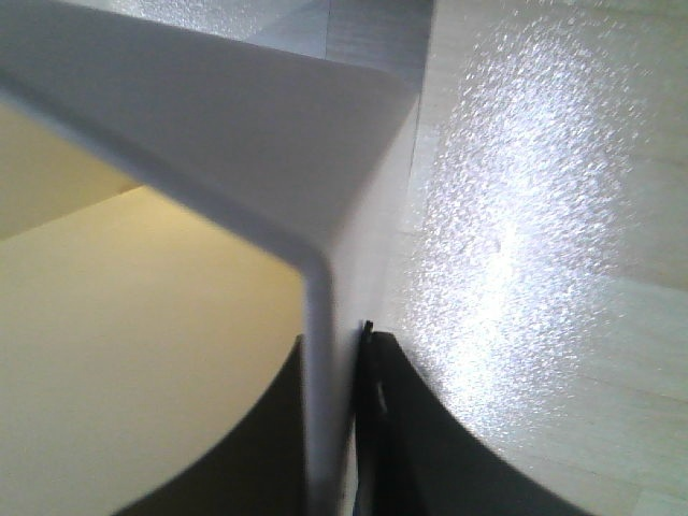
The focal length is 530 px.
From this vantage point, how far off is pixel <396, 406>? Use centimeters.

The camera is 8.5 cm from pixel <396, 406>.

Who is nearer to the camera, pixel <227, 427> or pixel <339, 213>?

That's pixel <339, 213>.

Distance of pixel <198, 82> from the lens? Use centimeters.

That's 9.2 cm.

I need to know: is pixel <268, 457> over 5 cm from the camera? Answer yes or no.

yes

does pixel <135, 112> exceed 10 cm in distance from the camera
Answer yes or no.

no

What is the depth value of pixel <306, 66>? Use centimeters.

14.2 cm.

